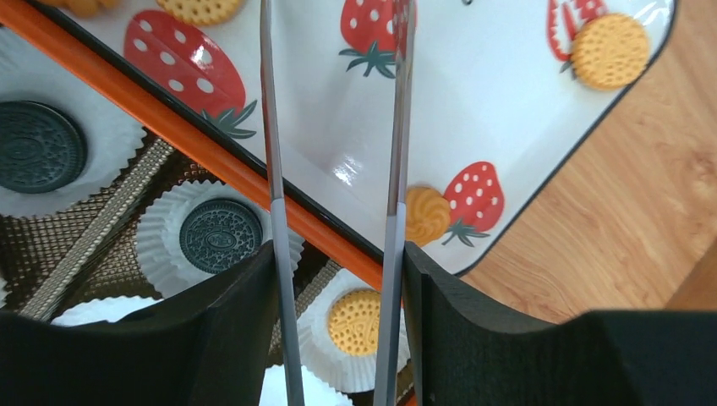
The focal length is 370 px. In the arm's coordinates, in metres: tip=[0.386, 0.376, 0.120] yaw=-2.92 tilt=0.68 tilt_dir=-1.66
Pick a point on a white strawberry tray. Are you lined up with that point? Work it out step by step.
White strawberry tray: pixel (506, 114)
Spot straight below the gripper: (315, 205)
Error right in the image ≈ 0.133 m
Error up in the image ≈ 0.054 m
Image right, in the arm's axes = (cos(yaw), sin(yaw)) = (cos(-2.92), sin(-2.92)) = (-0.976, -0.220)
Image up, in the arm's axes = (-sin(yaw), cos(yaw)) = (0.220, -0.976)
Move = error right × image right + error up × image up = 0.133 × (-0.976, -0.220) + 0.054 × (0.220, -0.976) = (-0.118, -0.082) m
New position = tip + move = (0.386, 0.376) + (-0.118, -0.082) = (0.268, 0.294) m
Distance to move = √((-0.118)² + (-0.082)²) = 0.144 m
Lined up (within 0.02 m)? 0.144 ≥ 0.02, so no
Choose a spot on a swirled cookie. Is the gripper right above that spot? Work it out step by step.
Swirled cookie: pixel (426, 205)
Spot straight below the gripper: (315, 205)
Error right in the image ≈ 0.074 m
Error up in the image ≈ -0.004 m
Image right, in the arm's axes = (cos(yaw), sin(yaw)) = (cos(-2.92), sin(-2.92)) = (-0.976, -0.220)
Image up, in the arm's axes = (-sin(yaw), cos(yaw)) = (0.220, -0.976)
Move = error right × image right + error up × image up = 0.074 × (-0.976, -0.220) + (-0.004) × (0.220, -0.976) = (-0.073, -0.012) m
New position = tip + move = (0.386, 0.376) + (-0.073, -0.012) = (0.313, 0.364) m
Distance to move = √((-0.073)² + (-0.012)²) = 0.074 m
Lined up (within 0.02 m)? 0.074 ≥ 0.02, so no
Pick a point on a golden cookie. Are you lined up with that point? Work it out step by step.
Golden cookie: pixel (610, 46)
Spot straight below the gripper: (315, 205)
Error right in the image ≈ 0.195 m
Error up in the image ≈ 0.098 m
Image right, in the arm's axes = (cos(yaw), sin(yaw)) = (cos(-2.92), sin(-2.92)) = (-0.976, -0.220)
Image up, in the arm's axes = (-sin(yaw), cos(yaw)) = (0.220, -0.976)
Move = error right × image right + error up × image up = 0.195 × (-0.976, -0.220) + 0.098 × (0.220, -0.976) = (-0.169, -0.139) m
New position = tip + move = (0.386, 0.376) + (-0.169, -0.139) = (0.217, 0.237) m
Distance to move = √((-0.169)² + (-0.139)²) = 0.219 m
Lined up (within 0.02 m)? 0.219 ≥ 0.02, so no
